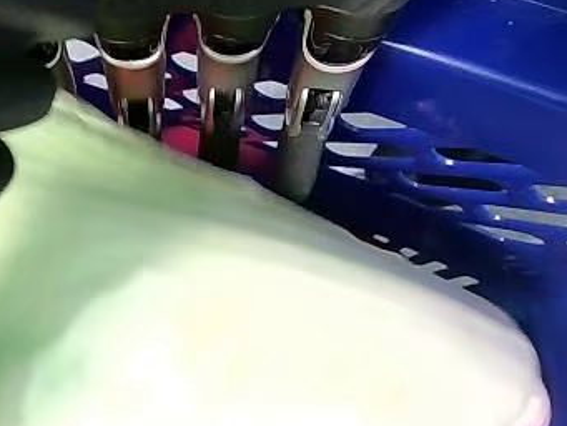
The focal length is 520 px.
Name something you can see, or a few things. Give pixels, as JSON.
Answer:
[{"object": "cabbage", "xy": [213, 353]}]

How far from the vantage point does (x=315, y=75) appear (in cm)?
12.3

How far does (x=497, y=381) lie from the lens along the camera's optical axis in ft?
0.486

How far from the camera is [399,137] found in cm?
17.0

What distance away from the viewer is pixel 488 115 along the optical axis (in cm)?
16.0

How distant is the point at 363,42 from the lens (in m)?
0.115

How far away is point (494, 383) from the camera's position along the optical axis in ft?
0.484

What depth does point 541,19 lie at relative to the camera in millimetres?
135

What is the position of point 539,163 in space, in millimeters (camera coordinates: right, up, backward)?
(68, 12, -171)

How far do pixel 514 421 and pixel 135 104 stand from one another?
0.128m

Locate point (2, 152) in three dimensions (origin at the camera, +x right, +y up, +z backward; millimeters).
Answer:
(-35, 8, -63)

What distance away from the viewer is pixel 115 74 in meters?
0.121
